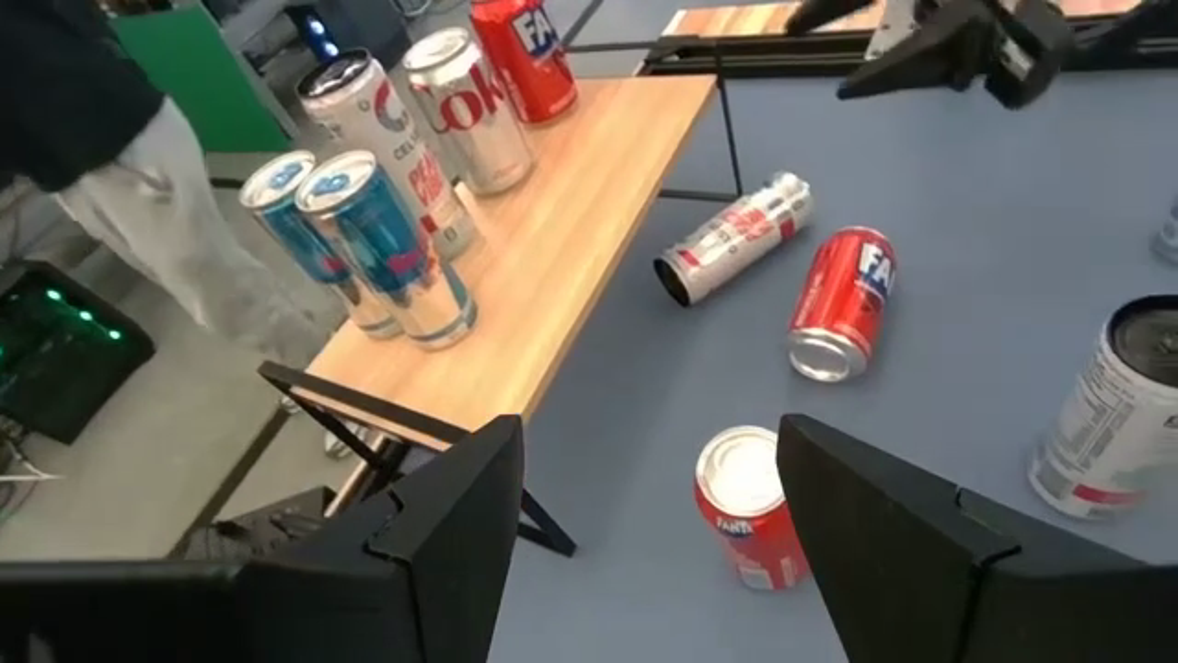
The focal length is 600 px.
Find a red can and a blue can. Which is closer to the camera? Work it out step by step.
Red can: pixel (853, 269), depth ~ 44.5 cm
Blue can: pixel (350, 201), depth ~ 29.6 cm
Depths: 29.6 < 44.5
Closer: blue can
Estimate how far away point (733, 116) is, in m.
0.714
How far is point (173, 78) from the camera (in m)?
2.026
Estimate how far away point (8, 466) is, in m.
1.674
